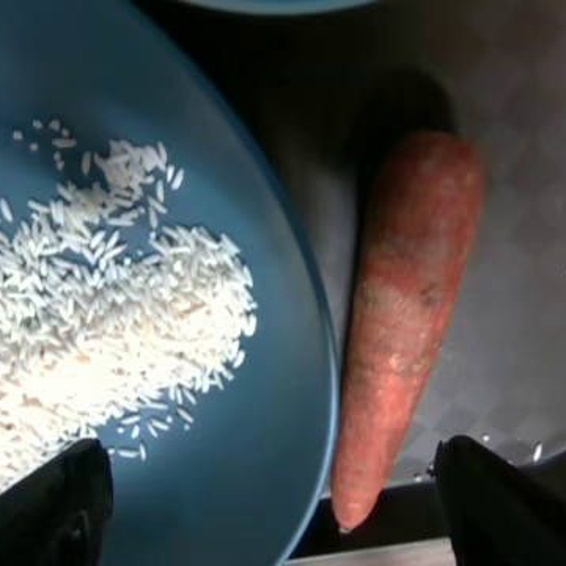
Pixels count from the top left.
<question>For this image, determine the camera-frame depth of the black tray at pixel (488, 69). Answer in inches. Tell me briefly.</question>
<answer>Its depth is about 5 inches.</answer>
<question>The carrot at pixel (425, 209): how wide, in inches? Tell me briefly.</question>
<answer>Probably around 1 inch.</answer>
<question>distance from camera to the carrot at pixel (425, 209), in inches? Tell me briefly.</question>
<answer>4 inches from the camera.</answer>
